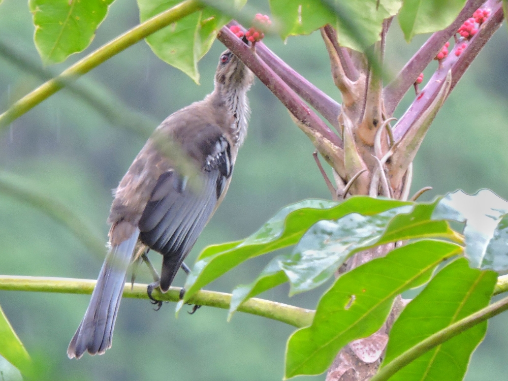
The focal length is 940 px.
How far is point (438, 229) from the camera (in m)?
0.810
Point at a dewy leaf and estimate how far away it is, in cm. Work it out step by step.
Pixel: (277, 234)
Endpoints: (185, 281), (407, 202)
Span in pixels = sqrt((407 - 185)^2 + (281 - 202)^2) = 236 px
Actual span: about 20.5 cm
Depth = focal length * actual span / span in pixels = 940 * 20.5 / 236 = 81.7 cm
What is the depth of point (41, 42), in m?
1.017
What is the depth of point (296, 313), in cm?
98.5
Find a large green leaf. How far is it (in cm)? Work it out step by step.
Pixel: (341, 247)
Endpoints: (232, 292), (435, 204)
Span in pixels = sqrt((435 - 232)^2 + (292 - 204)^2) = 221 px
Actual span: about 18.5 cm
Depth = focal length * actual span / span in pixels = 940 * 18.5 / 221 = 78.7 cm
